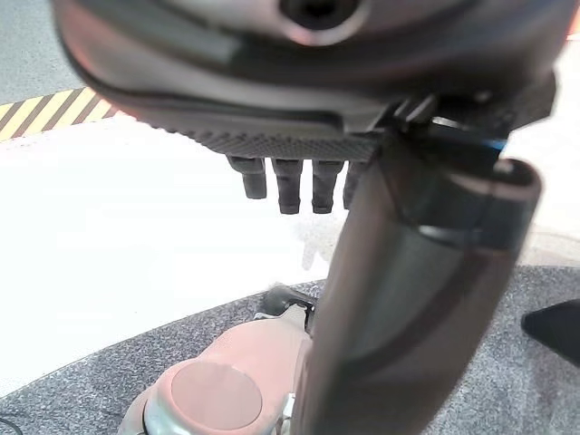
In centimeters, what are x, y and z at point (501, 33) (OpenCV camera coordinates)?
(3.1, -3.1, 4.3)

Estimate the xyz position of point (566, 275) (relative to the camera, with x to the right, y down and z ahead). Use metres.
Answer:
(0.510, 0.091, 0.528)

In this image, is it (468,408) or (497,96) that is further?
(468,408)

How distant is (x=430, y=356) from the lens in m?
0.060

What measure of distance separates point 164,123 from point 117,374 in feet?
1.807

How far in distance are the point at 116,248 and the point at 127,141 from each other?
0.679 feet

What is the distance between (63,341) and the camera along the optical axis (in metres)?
0.465

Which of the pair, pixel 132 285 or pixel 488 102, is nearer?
pixel 488 102

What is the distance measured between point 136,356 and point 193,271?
0.539 feet

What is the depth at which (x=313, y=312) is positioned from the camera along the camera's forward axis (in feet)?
1.490

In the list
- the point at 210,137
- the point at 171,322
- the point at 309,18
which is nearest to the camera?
the point at 309,18

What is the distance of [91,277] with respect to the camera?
0.487 metres

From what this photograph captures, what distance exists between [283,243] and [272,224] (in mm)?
41

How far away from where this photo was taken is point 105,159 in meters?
0.528

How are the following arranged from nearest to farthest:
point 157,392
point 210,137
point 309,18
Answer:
point 309,18, point 210,137, point 157,392

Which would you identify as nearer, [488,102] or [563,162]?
[488,102]

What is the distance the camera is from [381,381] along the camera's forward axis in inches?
2.58

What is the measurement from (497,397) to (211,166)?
673mm

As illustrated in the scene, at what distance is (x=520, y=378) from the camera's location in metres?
0.498

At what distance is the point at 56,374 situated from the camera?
45.3 centimetres

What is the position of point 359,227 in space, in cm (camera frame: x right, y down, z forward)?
(1.3, 0.0, 6.4)

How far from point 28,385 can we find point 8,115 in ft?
1.670

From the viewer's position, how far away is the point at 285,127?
0.063 m
